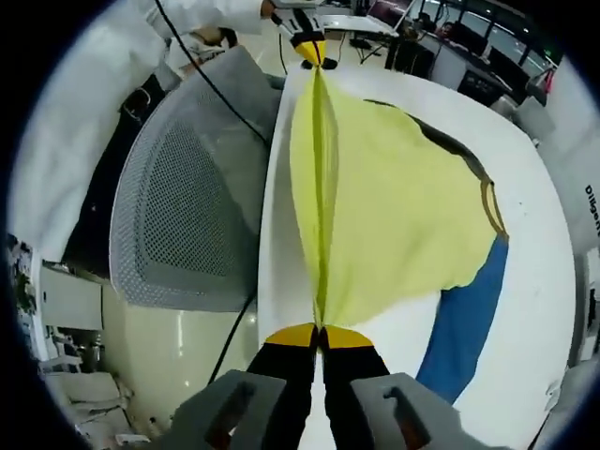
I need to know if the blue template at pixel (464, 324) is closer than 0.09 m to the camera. no
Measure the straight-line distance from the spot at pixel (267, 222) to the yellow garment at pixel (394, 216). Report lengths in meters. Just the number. 0.170
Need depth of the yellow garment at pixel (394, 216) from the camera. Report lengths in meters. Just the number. 0.254
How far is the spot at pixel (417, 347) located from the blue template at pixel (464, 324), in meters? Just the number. 0.087
